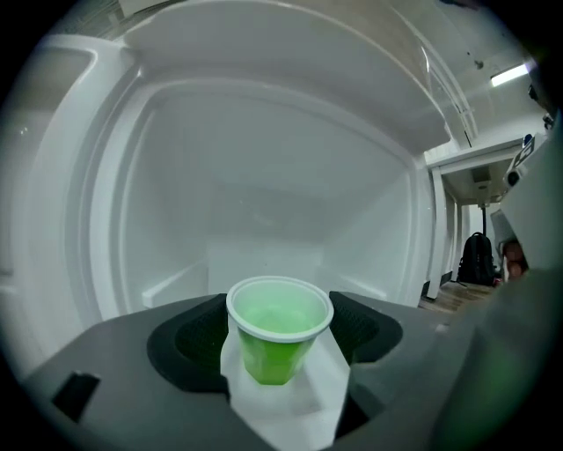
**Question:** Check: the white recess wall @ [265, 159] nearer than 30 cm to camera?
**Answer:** yes

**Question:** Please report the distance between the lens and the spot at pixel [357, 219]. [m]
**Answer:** 0.165 m

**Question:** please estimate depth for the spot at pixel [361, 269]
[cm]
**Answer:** 14.7 cm

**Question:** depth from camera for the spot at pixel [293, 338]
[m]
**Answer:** 0.053 m

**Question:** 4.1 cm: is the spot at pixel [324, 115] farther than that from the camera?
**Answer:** yes

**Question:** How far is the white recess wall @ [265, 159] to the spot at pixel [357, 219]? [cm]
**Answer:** 14.4 cm

